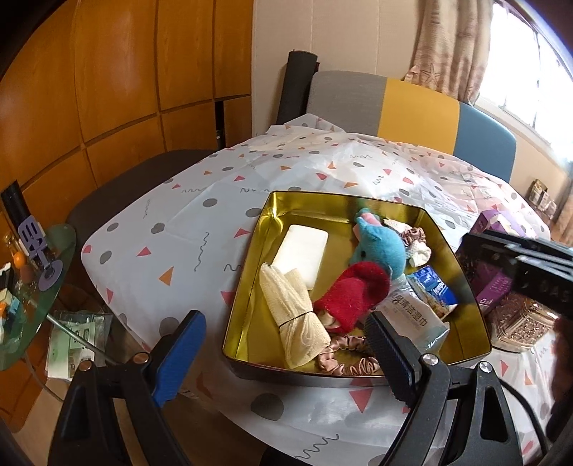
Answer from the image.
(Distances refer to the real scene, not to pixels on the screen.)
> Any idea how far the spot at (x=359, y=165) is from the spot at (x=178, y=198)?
45.5 centimetres.
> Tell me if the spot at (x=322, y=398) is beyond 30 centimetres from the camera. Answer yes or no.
No.
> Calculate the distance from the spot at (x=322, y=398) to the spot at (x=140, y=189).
62.8 centimetres.
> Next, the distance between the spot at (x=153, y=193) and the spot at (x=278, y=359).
49.1 centimetres.
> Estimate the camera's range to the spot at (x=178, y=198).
44.3 centimetres.
